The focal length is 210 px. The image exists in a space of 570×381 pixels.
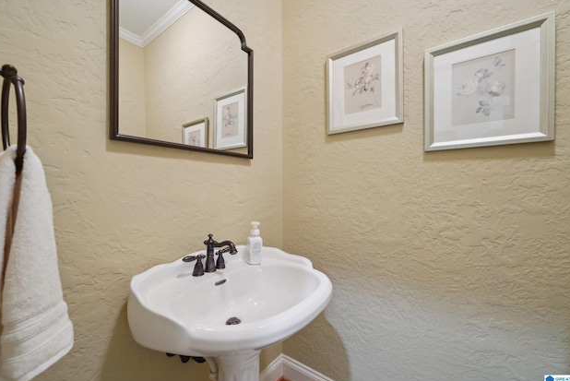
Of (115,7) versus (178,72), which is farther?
(178,72)

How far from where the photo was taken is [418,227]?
2.83 ft

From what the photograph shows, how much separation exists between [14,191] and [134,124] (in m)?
0.39

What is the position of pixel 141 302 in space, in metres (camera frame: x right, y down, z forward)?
(-0.38, 0.29, 0.55)

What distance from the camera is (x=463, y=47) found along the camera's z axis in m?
0.77

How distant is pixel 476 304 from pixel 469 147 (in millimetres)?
570

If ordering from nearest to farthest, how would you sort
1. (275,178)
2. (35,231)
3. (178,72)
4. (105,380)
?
(35,231)
(105,380)
(178,72)
(275,178)

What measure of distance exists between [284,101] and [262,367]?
146 cm

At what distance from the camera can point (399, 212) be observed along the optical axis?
0.90 m

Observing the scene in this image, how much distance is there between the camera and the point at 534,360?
0.69 meters

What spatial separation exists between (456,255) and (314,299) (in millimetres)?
593

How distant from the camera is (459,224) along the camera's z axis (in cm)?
79

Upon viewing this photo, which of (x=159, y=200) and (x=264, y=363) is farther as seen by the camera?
(x=264, y=363)

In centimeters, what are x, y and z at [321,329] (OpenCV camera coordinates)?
(19, 72, 110)

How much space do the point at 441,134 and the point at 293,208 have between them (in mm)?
744

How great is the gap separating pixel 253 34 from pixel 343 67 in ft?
1.63

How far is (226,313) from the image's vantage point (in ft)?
2.60

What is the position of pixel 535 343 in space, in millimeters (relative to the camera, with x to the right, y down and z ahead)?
(815, 499, 690)

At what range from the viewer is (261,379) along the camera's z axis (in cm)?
108

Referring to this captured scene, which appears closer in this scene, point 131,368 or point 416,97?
point 131,368

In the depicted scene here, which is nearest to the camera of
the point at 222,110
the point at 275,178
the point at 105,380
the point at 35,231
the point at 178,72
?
the point at 35,231

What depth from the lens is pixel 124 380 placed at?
655 mm

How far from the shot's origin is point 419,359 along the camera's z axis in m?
0.86
